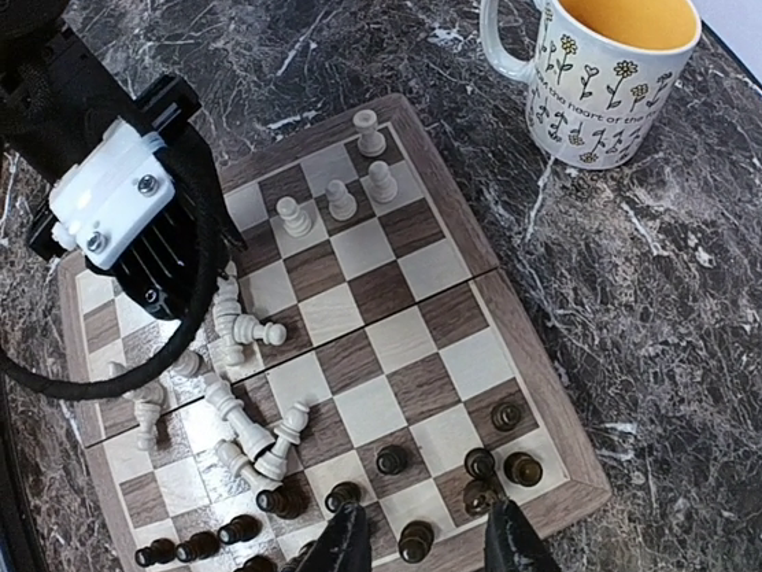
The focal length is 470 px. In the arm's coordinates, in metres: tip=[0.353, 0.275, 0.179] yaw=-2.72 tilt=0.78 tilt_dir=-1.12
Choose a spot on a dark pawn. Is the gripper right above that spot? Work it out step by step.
Dark pawn: pixel (415, 539)
Going straight down, the gripper lands at: (436, 477)
Gap right in the picture ≈ -0.009 m
Gap up in the picture ≈ -0.027 m
Picture right, in the arm's axes = (cos(yaw), sin(yaw)) = (cos(-2.72), sin(-2.72)) = (-0.912, -0.409)
Picture up, in the arm's axes = (-sin(yaw), cos(yaw)) = (0.409, -0.912)
Move = gap right × picture right + gap up × picture up = -0.009 × (-0.912, -0.409) + (-0.027) × (0.409, -0.912) = (-0.003, 0.028) m
Goal = tip + move = (0.353, 0.275) + (-0.003, 0.028) = (0.350, 0.303) m
Length of the move = √((-0.003)² + 0.028²) = 0.028 m
Lined up (within 0.02 m)? 0.028 ≥ 0.02, so no
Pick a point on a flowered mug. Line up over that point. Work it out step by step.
Flowered mug: pixel (620, 29)
Going straight down, the gripper lands at: (436, 477)
Gap right in the picture ≈ 0.120 m
Gap up in the picture ≈ 0.253 m
Picture right, in the arm's axes = (cos(yaw), sin(yaw)) = (cos(-2.72), sin(-2.72)) = (-0.912, -0.409)
Picture up, in the arm's axes = (-sin(yaw), cos(yaw)) = (0.409, -0.912)
Move = gap right × picture right + gap up × picture up = 0.120 × (-0.912, -0.409) + 0.253 × (0.409, -0.912) = (-0.006, -0.280) m
Goal = tip + move = (0.353, 0.275) + (-0.006, -0.280) = (0.347, -0.005) m
Length of the move = √((-0.006)² + (-0.280)²) = 0.280 m
Already lined up (within 0.02 m)? 0.280 ≥ 0.02, so no
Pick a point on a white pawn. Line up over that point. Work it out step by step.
White pawn: pixel (343, 203)
Going straight down, the gripper lands at: (436, 477)
Gap right in the picture ≈ -0.052 m
Gap up in the picture ≈ 0.148 m
Picture right, in the arm's axes = (cos(yaw), sin(yaw)) = (cos(-2.72), sin(-2.72)) = (-0.912, -0.409)
Picture up, in the arm's axes = (-sin(yaw), cos(yaw)) = (0.409, -0.912)
Move = gap right × picture right + gap up × picture up = -0.052 × (-0.912, -0.409) + 0.148 × (0.409, -0.912) = (0.108, -0.114) m
Goal = tip + move = (0.353, 0.275) + (0.108, -0.114) = (0.461, 0.161) m
Length of the move = √(0.108² + (-0.114)²) = 0.157 m
Already lined up (within 0.02 m)? 0.157 ≥ 0.02, so no
